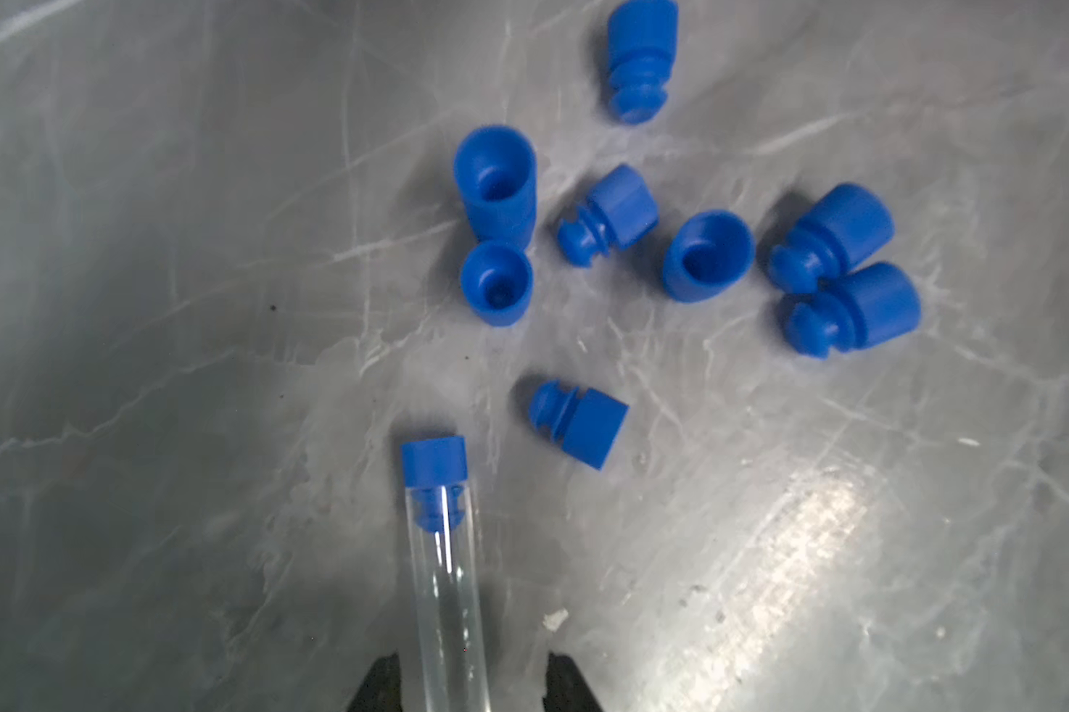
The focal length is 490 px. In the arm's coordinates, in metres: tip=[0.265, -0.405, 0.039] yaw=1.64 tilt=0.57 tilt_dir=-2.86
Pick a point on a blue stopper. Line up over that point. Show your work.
Blue stopper: pixel (844, 229)
Spot straight below the gripper: (501, 632)
Gap right in the picture ≈ 0.074 m
Gap up in the picture ≈ 0.084 m
Picture right, in the arm's axes = (cos(yaw), sin(yaw)) = (cos(1.64), sin(1.64)) = (-0.069, 0.998)
Picture up, in the arm's axes = (-sin(yaw), cos(yaw)) = (-0.998, -0.069)
Move = gap right × picture right + gap up × picture up = 0.074 × (-0.069, 0.998) + 0.084 × (-0.998, -0.069) = (-0.089, 0.068) m
Goal = tip + move = (0.265, -0.405) + (-0.089, 0.068) = (0.176, -0.337) m
Distance to move = √((-0.089)² + 0.068²) = 0.112 m
Already lined up (within 0.02 m)? 0.112 ≥ 0.02, so no
